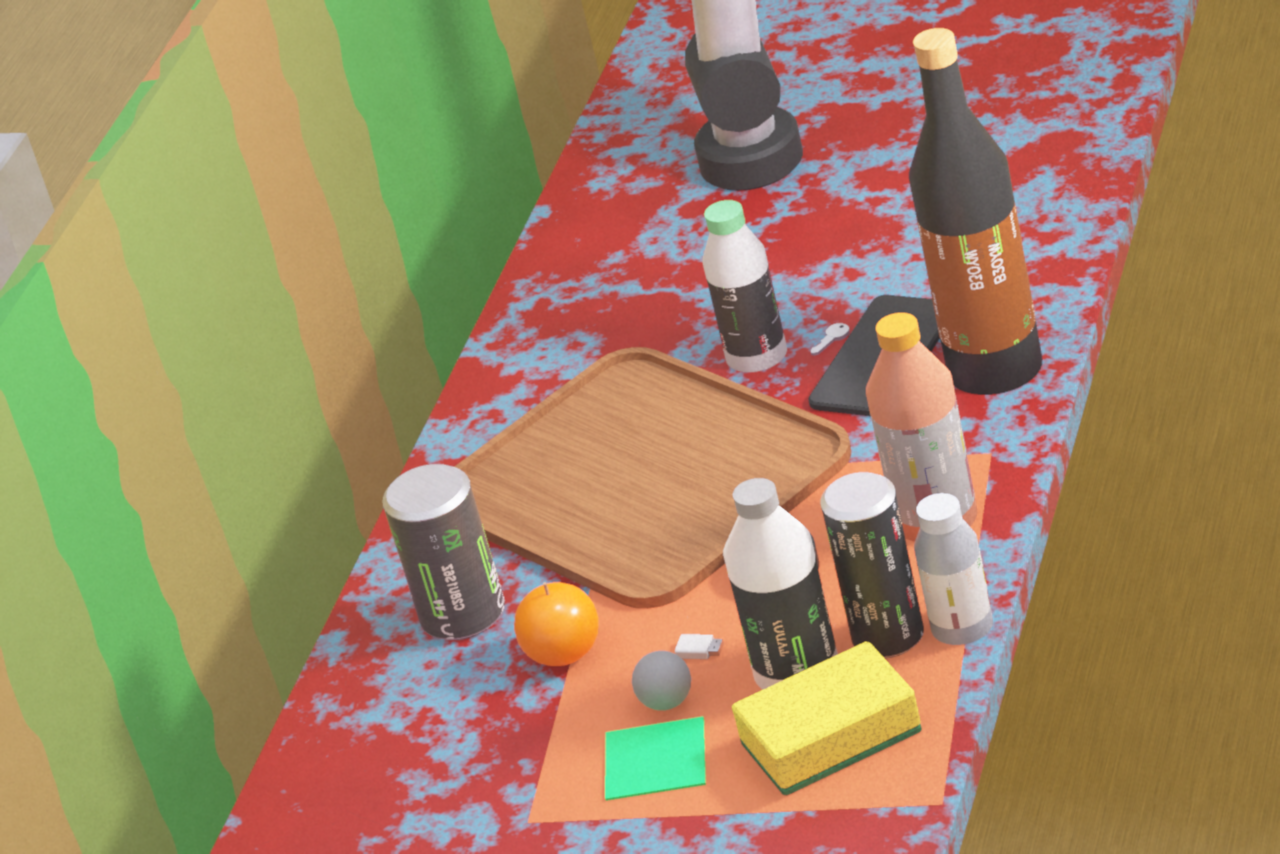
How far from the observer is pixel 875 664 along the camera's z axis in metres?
2.567

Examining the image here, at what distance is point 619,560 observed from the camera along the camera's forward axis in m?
2.781

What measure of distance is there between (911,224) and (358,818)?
77.6 cm

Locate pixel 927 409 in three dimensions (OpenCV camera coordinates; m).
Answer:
(0.208, -0.013, 2.656)

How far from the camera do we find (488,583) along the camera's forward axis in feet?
8.972

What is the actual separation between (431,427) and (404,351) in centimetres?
37.0

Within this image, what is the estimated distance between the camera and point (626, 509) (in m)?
2.832

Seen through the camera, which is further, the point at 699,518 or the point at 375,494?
the point at 375,494

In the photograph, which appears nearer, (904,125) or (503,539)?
(503,539)

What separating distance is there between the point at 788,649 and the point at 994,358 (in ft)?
1.200

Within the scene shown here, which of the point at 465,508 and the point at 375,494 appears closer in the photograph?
the point at 465,508

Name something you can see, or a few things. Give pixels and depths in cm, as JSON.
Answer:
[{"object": "bottle", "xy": [917, 423], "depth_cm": 266.0}, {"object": "sponge", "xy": [827, 718], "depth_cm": 253.1}]

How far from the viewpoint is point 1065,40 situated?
3264 mm

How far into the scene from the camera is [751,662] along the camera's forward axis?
8.606 ft

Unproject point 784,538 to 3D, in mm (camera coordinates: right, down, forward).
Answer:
(100, 78, 2553)

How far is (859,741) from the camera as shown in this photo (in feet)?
8.316

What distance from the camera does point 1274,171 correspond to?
14.409 feet

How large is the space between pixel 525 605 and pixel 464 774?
137mm
